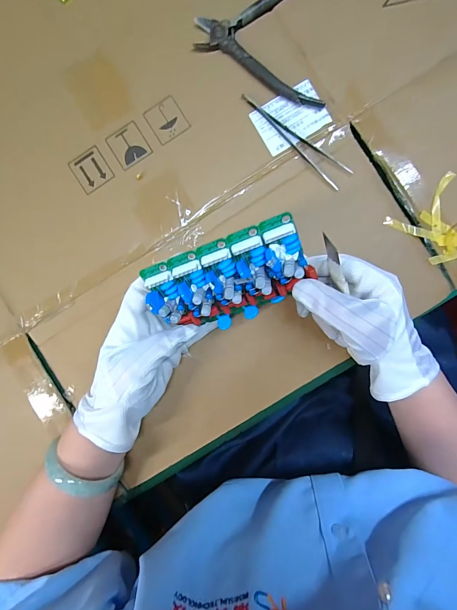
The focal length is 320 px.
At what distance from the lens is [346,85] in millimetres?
323

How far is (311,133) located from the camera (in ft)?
1.071

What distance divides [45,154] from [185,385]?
0.284 meters

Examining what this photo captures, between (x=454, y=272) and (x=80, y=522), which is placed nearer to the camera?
(x=80, y=522)

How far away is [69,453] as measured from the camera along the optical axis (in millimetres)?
277

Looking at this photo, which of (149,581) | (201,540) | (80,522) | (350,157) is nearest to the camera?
(149,581)

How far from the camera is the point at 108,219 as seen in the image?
0.335 meters

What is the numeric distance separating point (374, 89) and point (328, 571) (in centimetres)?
42.7

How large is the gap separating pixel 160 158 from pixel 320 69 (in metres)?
0.185

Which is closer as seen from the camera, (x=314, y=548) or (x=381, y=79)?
(x=314, y=548)

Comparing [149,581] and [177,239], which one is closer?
[149,581]

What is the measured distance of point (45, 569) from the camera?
0.891 feet

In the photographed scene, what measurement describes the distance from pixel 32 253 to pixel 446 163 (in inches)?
16.78

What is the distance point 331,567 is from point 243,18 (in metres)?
0.493

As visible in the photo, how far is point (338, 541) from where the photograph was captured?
26.1cm

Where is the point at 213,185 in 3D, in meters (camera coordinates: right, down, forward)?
(-0.016, -0.123, 0.332)

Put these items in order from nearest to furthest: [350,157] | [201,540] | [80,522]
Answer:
1. [201,540]
2. [80,522]
3. [350,157]

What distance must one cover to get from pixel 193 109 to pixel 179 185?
78 mm

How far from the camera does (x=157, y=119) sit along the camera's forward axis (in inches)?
13.07

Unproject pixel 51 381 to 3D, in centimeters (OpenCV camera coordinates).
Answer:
(-18.7, 8.1, 33.9)

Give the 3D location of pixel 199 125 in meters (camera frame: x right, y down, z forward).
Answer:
(-0.030, -0.184, 0.330)

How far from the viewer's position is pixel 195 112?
0.329 metres

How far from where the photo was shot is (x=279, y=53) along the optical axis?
32.7 centimetres
